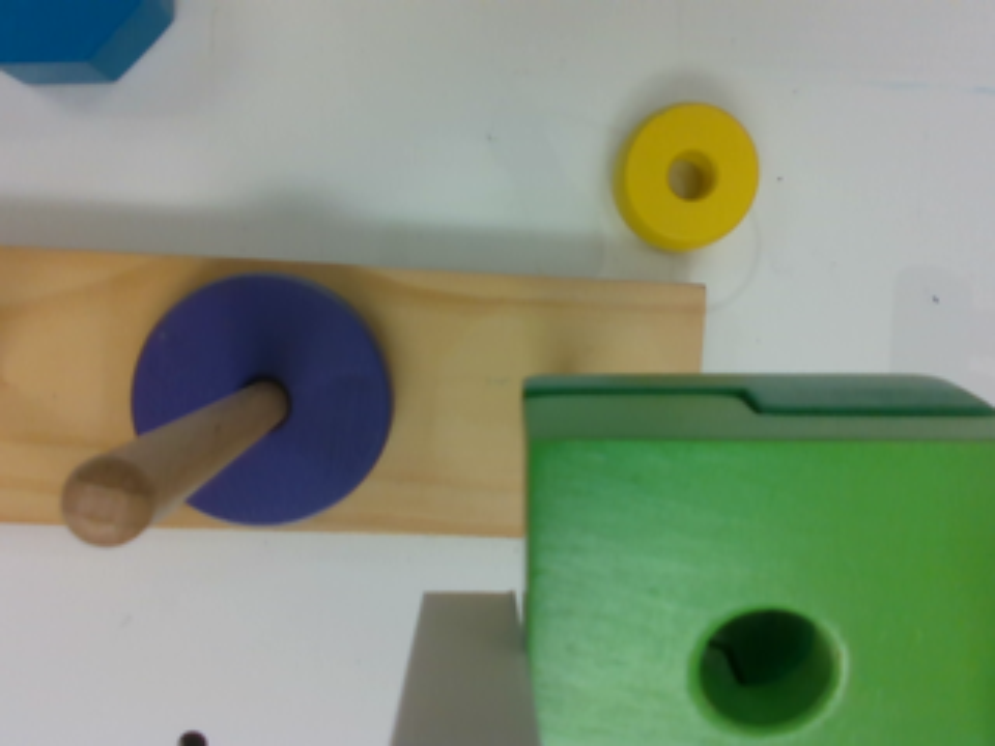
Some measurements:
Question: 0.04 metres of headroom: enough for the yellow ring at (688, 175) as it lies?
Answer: yep

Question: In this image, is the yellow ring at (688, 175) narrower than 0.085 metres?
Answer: yep

